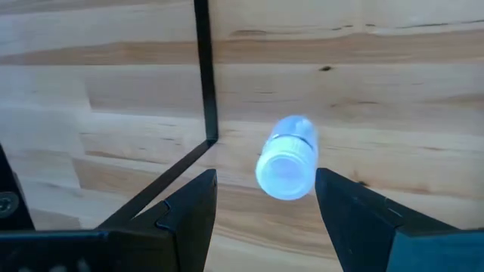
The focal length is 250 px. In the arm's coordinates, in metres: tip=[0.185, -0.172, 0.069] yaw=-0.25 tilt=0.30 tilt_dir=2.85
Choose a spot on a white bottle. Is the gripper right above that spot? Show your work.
White bottle: pixel (286, 166)
Spot straight below the gripper: (278, 160)
Error right in the picture ~ 0.004 m
Error up in the picture ~ -0.003 m
Picture right, in the arm's axes = (cos(yaw), sin(yaw)) = (cos(-0.25), sin(-0.25)) = (0.969, -0.247)
Picture up, in the arm's axes = (-sin(yaw), cos(yaw)) = (0.247, 0.969)
Move = error right * picture right + error up * picture up = 0.004 * (0.969, -0.247) + (-0.003) * (0.247, 0.969) = (0.003, -0.004) m
Goal = tip + move = (0.185, -0.172) + (0.003, -0.004) = (0.188, -0.176) m
Distance to move = sqrt(0.003**2 + (-0.004)**2) = 0.005 m
Lined up (within 0.02 m)? 0.005 < 0.02, so yes
